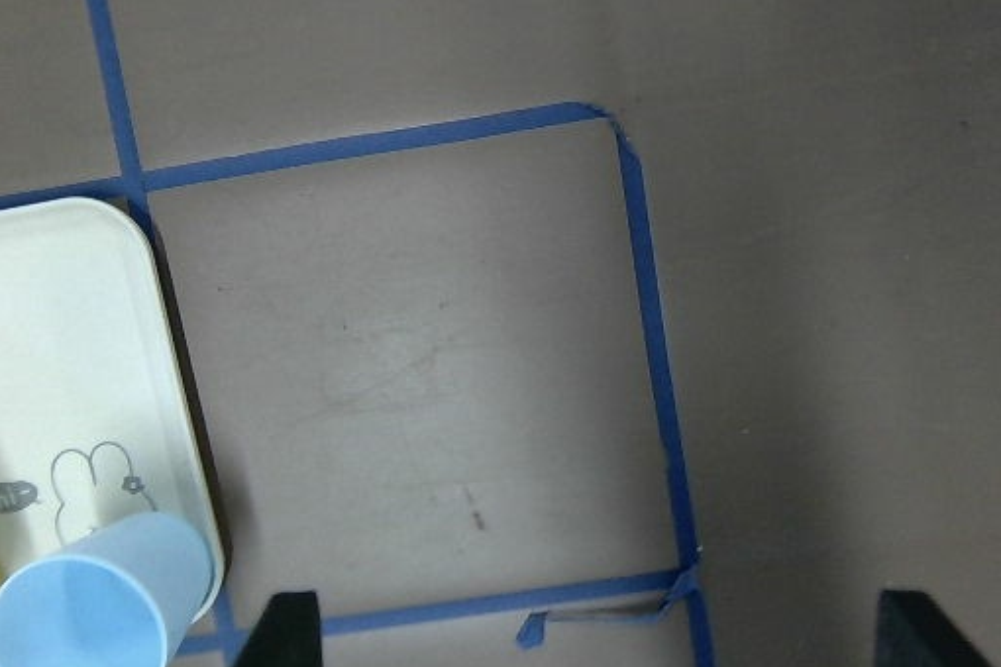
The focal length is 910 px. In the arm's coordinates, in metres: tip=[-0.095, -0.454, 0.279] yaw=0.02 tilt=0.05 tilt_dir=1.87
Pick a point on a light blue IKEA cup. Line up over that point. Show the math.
Light blue IKEA cup: at (89, 622)
Spot straight below the gripper: (575, 360)
Error right in the image ≈ -0.234 m
Error up in the image ≈ -0.120 m
Image right, in the arm's axes = (cos(yaw), sin(yaw)) = (cos(0.02), sin(0.02)) = (1.000, 0.020)
Image up, in the arm's axes = (-sin(yaw), cos(yaw)) = (-0.020, 1.000)
Move = error right × image right + error up × image up = -0.234 × (1.000, 0.020) + (-0.120) × (-0.020, 1.000) = (-0.232, -0.125) m
Target = tip + move = (-0.095, -0.454) + (-0.232, -0.125) = (-0.327, -0.579) m
Distance to move = √((-0.232)² + (-0.125)²) = 0.264 m
Lined up before moving (within 0.02 m)? 0.264 ≥ 0.02, so no
